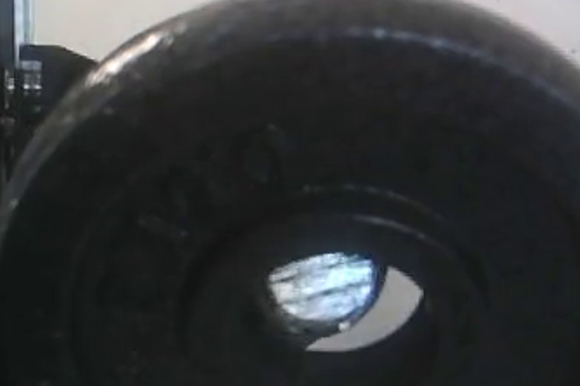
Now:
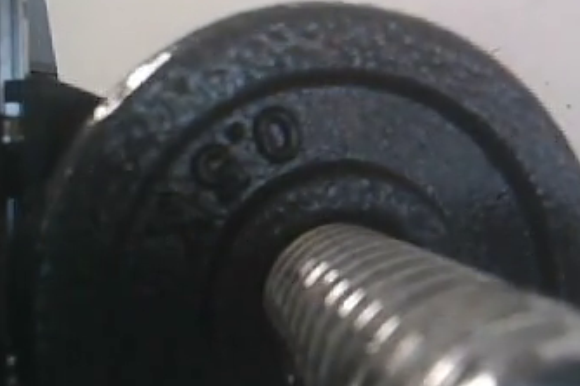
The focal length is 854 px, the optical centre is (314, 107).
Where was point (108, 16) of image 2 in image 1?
out of view
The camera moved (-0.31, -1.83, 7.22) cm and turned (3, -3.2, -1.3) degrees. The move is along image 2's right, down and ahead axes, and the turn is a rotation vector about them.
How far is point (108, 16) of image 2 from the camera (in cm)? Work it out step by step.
Match in image 1: out of view, so can't triangulate
Depth ~ 66.1 cm
